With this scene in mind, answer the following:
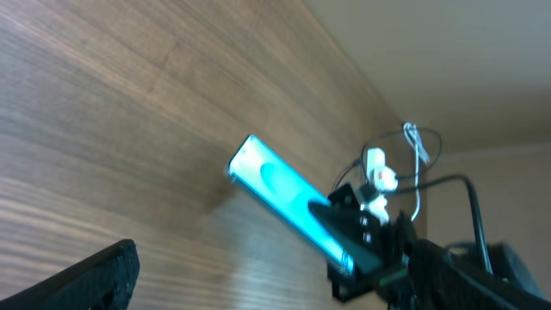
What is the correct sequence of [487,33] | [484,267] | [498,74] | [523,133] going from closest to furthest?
[484,267], [487,33], [498,74], [523,133]

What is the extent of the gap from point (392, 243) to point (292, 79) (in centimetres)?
34.7

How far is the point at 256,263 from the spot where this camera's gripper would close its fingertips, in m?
0.32

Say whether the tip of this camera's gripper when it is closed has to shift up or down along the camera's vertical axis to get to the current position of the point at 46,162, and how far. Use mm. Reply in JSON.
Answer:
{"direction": "up", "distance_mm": 28}

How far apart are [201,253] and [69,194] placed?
0.500ft

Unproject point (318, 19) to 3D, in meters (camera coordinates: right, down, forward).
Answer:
(0.091, -0.300, 0.611)

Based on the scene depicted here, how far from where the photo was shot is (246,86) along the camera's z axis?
431mm

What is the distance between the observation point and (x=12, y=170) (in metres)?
0.23

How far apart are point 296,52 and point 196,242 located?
39.0 cm

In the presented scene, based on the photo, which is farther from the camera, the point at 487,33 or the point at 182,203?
the point at 487,33

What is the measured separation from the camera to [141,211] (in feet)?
0.96

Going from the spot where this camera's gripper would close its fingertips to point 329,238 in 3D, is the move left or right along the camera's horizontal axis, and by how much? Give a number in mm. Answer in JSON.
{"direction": "right", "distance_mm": 50}

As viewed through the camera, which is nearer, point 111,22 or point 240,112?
point 111,22

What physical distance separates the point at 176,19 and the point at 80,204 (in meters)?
0.25

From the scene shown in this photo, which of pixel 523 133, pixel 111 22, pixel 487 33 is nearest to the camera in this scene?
pixel 111 22

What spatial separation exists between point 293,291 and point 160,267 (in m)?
0.22

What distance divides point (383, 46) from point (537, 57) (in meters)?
0.32

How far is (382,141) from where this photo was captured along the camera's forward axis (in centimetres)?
76.2

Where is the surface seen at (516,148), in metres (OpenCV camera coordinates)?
(0.735, -0.022, 0.846)

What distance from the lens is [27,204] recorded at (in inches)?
9.06

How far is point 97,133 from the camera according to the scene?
275 millimetres

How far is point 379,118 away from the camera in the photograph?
77.0 centimetres

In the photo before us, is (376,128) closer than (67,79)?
No

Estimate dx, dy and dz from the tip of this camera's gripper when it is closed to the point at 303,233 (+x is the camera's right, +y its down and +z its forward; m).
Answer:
(0.025, 0.035, 0.152)

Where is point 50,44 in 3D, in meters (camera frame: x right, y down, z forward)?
(-0.212, -0.104, 0.258)

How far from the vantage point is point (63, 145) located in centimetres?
25.3

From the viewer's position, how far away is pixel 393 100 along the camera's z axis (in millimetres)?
807
